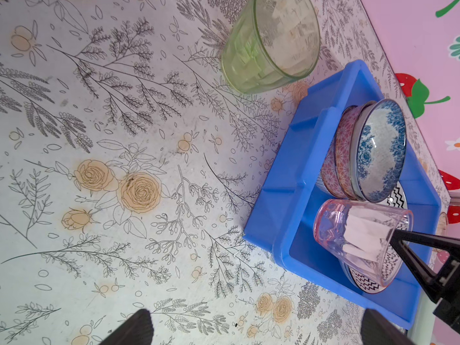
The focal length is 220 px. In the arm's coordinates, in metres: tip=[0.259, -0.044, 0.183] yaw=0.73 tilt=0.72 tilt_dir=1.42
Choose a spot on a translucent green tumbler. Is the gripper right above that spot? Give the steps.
Translucent green tumbler: pixel (272, 68)
Spot straight below the gripper: (165, 242)
Offset right in the image ≈ 0.076 m
Offset up in the image ≈ 0.159 m
Image right, in the arm's axes = (cos(yaw), sin(yaw)) = (cos(0.73), sin(0.73)) = (0.745, 0.667)
Image up, in the arm's axes = (-sin(yaw), cos(yaw)) = (-0.667, 0.745)
Move = offset right × image right + offset up × image up = 0.076 × (0.745, 0.667) + 0.159 × (-0.667, 0.745) = (-0.049, 0.169) m
Target = tip + move = (0.259, -0.044) + (-0.049, 0.169) = (0.210, 0.125) m
Length of the move = √((-0.049)² + 0.169²) = 0.176 m
Lined up (within 0.02 m)? 0.176 ≥ 0.02, so no
